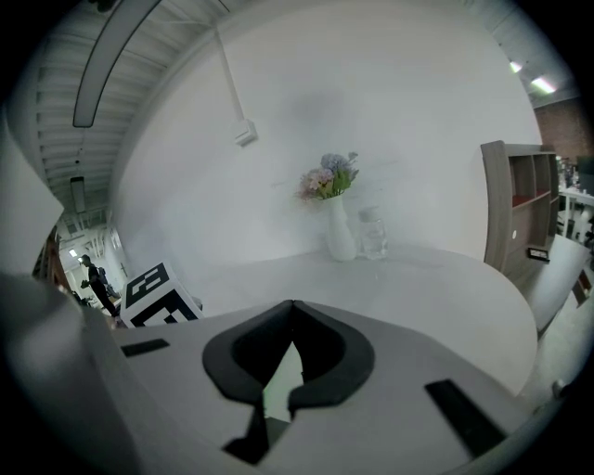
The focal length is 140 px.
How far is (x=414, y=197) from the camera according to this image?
0.425 metres

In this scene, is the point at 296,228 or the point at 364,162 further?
the point at 296,228

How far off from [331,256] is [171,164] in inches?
43.55

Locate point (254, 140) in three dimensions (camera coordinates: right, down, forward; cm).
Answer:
(-16.7, -39.8, 52.5)

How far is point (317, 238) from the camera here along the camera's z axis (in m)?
0.572

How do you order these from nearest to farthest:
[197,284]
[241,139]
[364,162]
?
1. [364,162]
2. [241,139]
3. [197,284]

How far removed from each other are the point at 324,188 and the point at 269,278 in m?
0.350

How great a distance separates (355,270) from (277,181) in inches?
17.34

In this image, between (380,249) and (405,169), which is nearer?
(380,249)

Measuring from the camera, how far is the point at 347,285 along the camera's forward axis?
0.319 m

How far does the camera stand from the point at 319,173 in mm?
337

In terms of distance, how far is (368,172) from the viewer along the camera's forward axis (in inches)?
17.78

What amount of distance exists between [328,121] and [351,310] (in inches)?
23.72

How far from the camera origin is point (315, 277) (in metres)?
0.401

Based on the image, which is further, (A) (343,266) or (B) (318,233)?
(B) (318,233)

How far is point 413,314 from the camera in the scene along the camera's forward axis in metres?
0.174

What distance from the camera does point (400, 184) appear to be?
42.9 centimetres

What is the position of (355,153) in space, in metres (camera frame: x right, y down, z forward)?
(0.176, -0.227, 0.347)

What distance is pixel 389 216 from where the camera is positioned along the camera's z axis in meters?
0.472

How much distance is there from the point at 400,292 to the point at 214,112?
39.67 inches

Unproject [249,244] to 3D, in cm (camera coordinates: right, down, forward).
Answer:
(-22.0, 5.4, 67.1)

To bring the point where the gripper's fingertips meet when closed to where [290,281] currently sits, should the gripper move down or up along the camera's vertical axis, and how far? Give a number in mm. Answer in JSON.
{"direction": "down", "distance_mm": 96}

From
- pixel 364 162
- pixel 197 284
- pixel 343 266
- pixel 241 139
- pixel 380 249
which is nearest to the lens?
pixel 380 249

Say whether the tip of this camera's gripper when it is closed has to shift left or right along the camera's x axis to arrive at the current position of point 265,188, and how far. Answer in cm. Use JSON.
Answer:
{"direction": "left", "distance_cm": 11.2}

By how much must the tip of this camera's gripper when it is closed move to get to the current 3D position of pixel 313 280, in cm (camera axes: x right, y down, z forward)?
(6.3, 8.3, 28.4)

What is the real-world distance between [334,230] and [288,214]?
0.230m

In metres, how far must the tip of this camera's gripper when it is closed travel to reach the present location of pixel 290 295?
0.272
